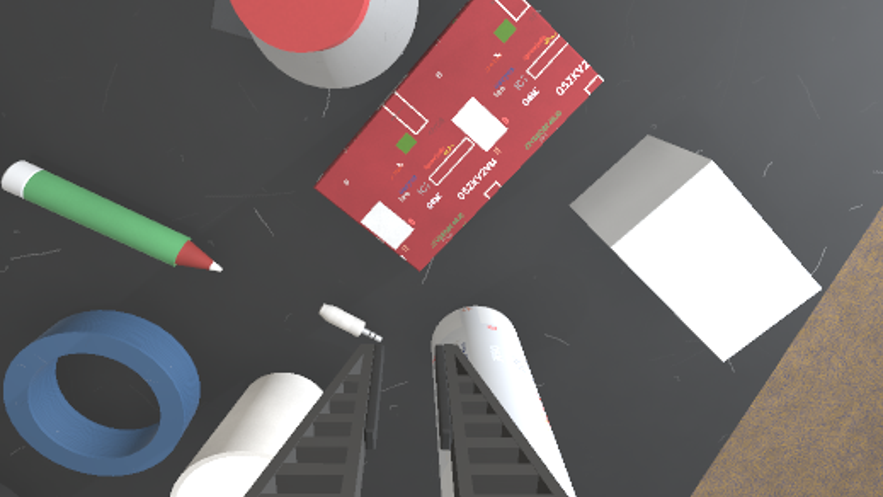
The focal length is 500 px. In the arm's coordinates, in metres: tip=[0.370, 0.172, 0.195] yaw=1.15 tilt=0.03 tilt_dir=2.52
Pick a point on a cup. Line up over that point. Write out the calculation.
Cup: pixel (239, 436)
Spot straight below the gripper: (409, 216)
Offset right in the image ≈ -0.085 m
Offset up in the image ≈ -0.107 m
Image right, in the arm's axes = (cos(yaw), sin(yaw)) = (cos(1.15), sin(1.15)) = (0.408, 0.913)
Image up, in the arm's axes = (-sin(yaw), cos(yaw)) = (-0.913, 0.408)
Move = offset right × image right + offset up × image up = -0.085 × (0.408, 0.913) + (-0.107) × (-0.913, 0.408) = (0.063, -0.121) m
Target = tip + move = (0.370, 0.172) + (0.063, -0.121) = (0.433, 0.051) m
Length of the move = √(0.063² + (-0.121)²) = 0.136 m
Lined up before moving (within 0.02 m)? 0.136 ≥ 0.02, so no
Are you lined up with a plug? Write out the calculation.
Plug: pixel (346, 322)
Spot straight below the gripper: (409, 216)
Offset right in the image ≈ -0.037 m
Offset up in the image ≈ -0.075 m
Image right, in the arm's axes = (cos(yaw), sin(yaw)) = (cos(1.15), sin(1.15)) = (0.408, 0.913)
Image up, in the arm's axes = (-sin(yaw), cos(yaw)) = (-0.913, 0.408)
Move = offset right × image right + offset up × image up = -0.037 × (0.408, 0.913) + (-0.075) × (-0.913, 0.408) = (0.053, -0.064) m
Target = tip + move = (0.370, 0.172) + (0.053, -0.064) = (0.423, 0.108) m
Length of the move = √(0.053² + (-0.064)²) = 0.083 m
Lined up (within 0.02 m)? 0.083 ≥ 0.02, so no
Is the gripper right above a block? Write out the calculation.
Block: pixel (696, 244)
Spot straight below the gripper: (409, 216)
Offset right in the image ≈ 0.130 m
Offset up in the image ≈ 0.000 m
Image right, in the arm's axes = (cos(yaw), sin(yaw)) = (cos(1.15), sin(1.15)) = (0.408, 0.913)
Image up, in the arm's axes = (-sin(yaw), cos(yaw)) = (-0.913, 0.408)
Move = offset right × image right + offset up × image up = 0.130 × (0.408, 0.913) + 0.000 × (-0.913, 0.408) = (0.053, 0.119) m
Target = tip + move = (0.370, 0.172) + (0.053, 0.119) = (0.423, 0.291) m
Length of the move = √(0.053² + 0.119²) = 0.130 m
Lined up (within 0.02 m)? 0.130 ≥ 0.02, so no
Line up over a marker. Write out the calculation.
Marker: pixel (104, 217)
Spot straight below the gripper: (409, 216)
Offset right in the image ≈ -0.161 m
Offset up in the image ≈ -0.007 m
Image right, in the arm's axes = (cos(yaw), sin(yaw)) = (cos(1.15), sin(1.15)) = (0.408, 0.913)
Image up, in the arm's axes = (-sin(yaw), cos(yaw)) = (-0.913, 0.408)
Move = offset right × image right + offset up × image up = -0.161 × (0.408, 0.913) + (-0.007) × (-0.913, 0.408) = (-0.059, -0.150) m
Target = tip + move = (0.370, 0.172) + (-0.059, -0.150) = (0.311, 0.022) m
Length of the move = √((-0.059)² + (-0.150)²) = 0.161 m
Lined up before moving (within 0.02 m)? 0.161 ≥ 0.02, so no
